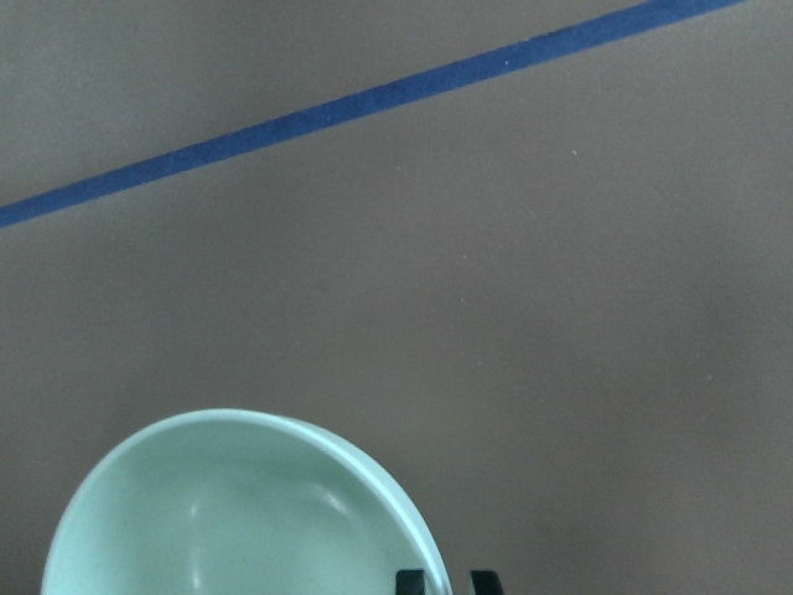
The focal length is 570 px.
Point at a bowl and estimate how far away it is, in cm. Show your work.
Location: (216, 501)
Edges: (71, 502), (410, 502)
Apparent size = 410 − 71 = 339 px
True size ≈ 11.0 cm
Depth = focal length × true size ÷ apparent size = 570 × 11.0 ÷ 339 = 18.5 cm
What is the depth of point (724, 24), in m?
0.188
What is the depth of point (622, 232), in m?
0.194
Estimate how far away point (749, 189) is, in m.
0.184
